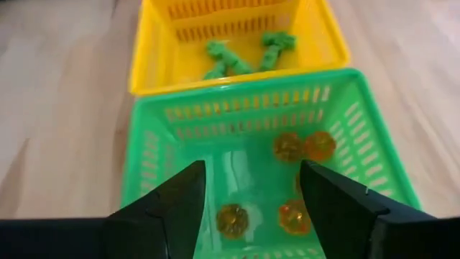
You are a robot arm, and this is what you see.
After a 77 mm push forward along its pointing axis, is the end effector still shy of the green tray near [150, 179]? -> No
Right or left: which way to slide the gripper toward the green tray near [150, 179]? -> Going by the photo, left.
